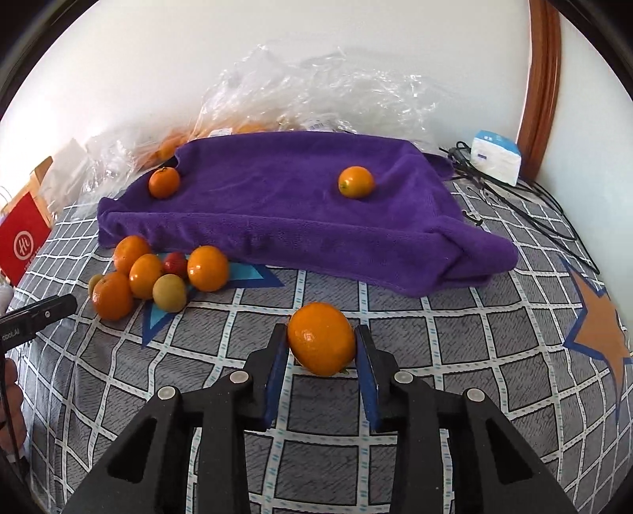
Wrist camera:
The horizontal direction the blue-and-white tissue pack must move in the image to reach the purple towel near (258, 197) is left.
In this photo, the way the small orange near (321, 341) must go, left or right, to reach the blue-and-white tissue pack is right.
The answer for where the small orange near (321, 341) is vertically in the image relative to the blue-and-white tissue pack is down.
